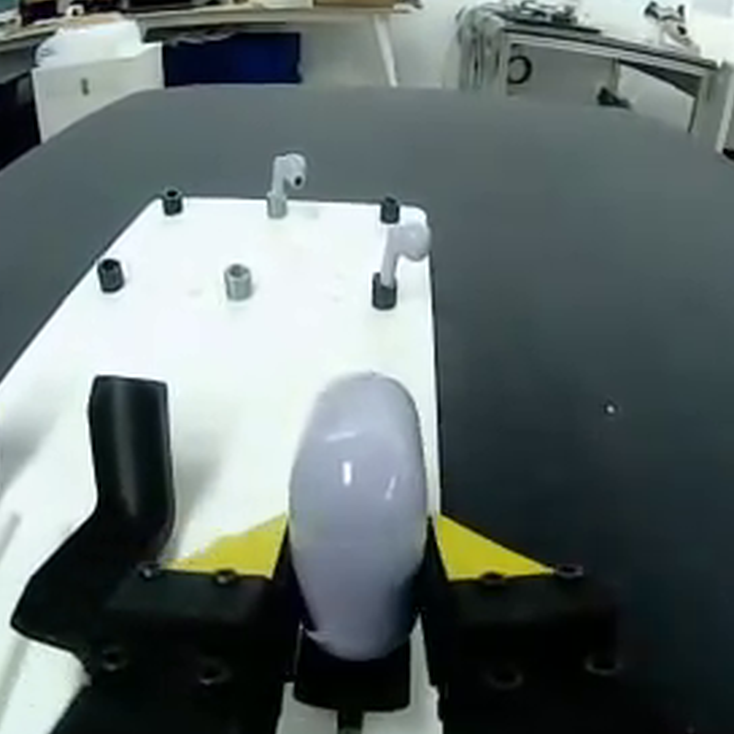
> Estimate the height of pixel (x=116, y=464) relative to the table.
It's 35 mm up.
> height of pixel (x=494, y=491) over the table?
It's 0 mm up.
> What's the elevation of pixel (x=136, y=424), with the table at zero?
Its height is 42 mm.
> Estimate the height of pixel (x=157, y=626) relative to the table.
It's 64 mm up.
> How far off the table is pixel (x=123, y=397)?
It's 47 mm up.
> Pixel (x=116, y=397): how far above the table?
It's 47 mm up.
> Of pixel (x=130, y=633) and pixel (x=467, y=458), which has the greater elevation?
Pixel (x=130, y=633) is higher.
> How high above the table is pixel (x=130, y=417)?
It's 43 mm up.
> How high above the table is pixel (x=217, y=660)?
It's 62 mm up.
